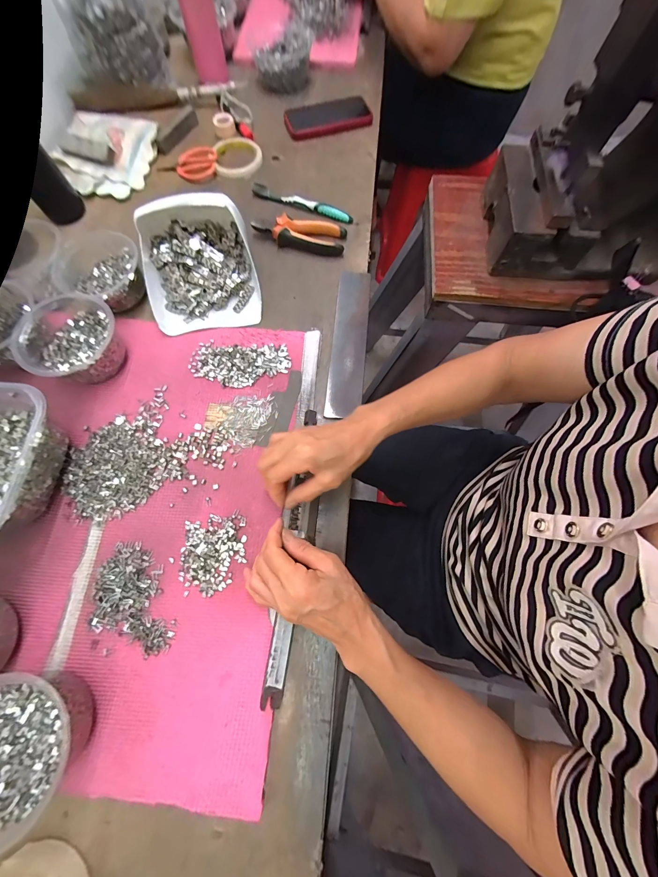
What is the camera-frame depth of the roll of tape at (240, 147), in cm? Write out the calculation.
Edge pixels: (216, 157), (262, 157)
Actual size across the line of sight ≈ 8.7 cm
Size in pixels = 262 - 216 = 46 px
Focal length ≈ 300 px
Depth = focal length * actual size / size in pixels = 300 * 8.7 / 46 = 56.7 cm
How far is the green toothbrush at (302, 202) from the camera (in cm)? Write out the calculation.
Edge pixels: (251, 188), (352, 219)
Actual size across the line of sight ≈ 18.3 cm
Size in pixels = sqrt((352 - 251)^2 + (219 - 188)^2) = 106 px
Depth = focal length * actual size / size in pixels = 300 * 18.3 / 106 = 51.8 cm
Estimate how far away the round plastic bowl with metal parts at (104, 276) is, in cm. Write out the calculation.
Edge pixels: (52, 275), (143, 275)
Actual size across the line of sight ≈ 13.4 cm
Size in pixels = 143 - 52 = 91 px
Depth = focal length * actual size / size in pixels = 300 * 13.4 / 91 = 44.2 cm
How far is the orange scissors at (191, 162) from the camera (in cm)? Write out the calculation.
Edge pixels: (158, 170), (217, 152)
Actual size across the line of sight ≈ 11.2 cm
Size in pixels = sqrt((217 - 158)^2 + (170 - 152)^2) = 62 px
Depth = focal length * actual size / size in pixels = 300 * 11.2 / 62 = 54.2 cm
